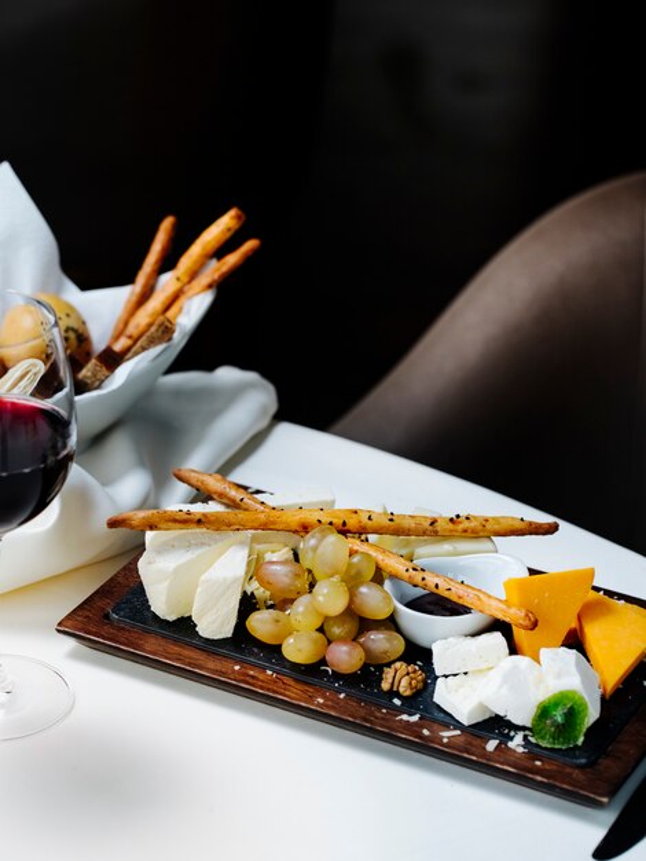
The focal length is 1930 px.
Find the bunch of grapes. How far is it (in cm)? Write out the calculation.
Location: (327, 607)
Endpoints: (264, 561), (396, 658)
Size in pixels = √((396 − 264)² + (658 − 561)²) = 164 px
Physical size ≈ 9.4 cm
Distance = focal length × physical size ÷ size in pixels = 1930 × 9.4 ÷ 164 = 110.6 cm
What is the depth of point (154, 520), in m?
1.14
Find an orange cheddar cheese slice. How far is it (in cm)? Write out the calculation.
Location: (549, 605)
Endpoints: (517, 651), (577, 568)
Size in pixels = √((577 − 517)² + (651 − 568)²) = 102 px
Physical size ≈ 5.8 cm
Distance = focal length × physical size ÷ size in pixels = 1930 × 5.8 ÷ 102 = 109.7 cm
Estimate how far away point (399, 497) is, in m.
1.35
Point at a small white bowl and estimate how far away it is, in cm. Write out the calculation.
Location: (459, 571)
Endpoints: (397, 626), (520, 560)
Size in pixels = √((520 − 397)² + (626 − 560)²) = 140 px
Physical size ≈ 8.3 cm
Distance = focal length × physical size ÷ size in pixels = 1930 × 8.3 ÷ 140 = 114.4 cm
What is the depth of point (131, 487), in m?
1.29
